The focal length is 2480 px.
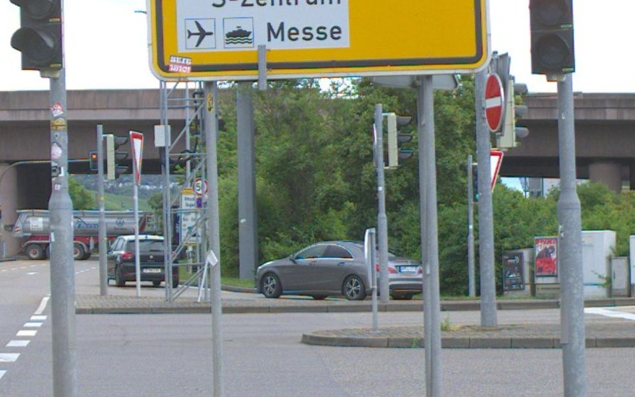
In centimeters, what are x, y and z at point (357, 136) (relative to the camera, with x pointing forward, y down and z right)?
(6638, -163, 107)

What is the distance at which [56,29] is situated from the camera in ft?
53.2

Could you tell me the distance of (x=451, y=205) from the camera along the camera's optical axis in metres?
63.3

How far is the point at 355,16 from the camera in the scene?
16.4 metres

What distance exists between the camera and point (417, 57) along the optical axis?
1641 centimetres

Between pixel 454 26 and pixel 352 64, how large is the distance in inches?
28.3

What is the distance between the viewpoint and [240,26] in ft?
53.5

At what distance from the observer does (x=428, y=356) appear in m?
27.6

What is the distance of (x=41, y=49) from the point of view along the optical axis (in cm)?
1613

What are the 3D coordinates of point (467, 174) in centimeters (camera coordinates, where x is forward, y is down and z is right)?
(6342, -61, 384)

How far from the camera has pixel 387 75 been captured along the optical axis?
16359 mm

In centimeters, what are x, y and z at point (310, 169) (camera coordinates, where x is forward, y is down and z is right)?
(7152, -82, -21)

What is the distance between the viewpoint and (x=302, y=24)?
53.7 feet
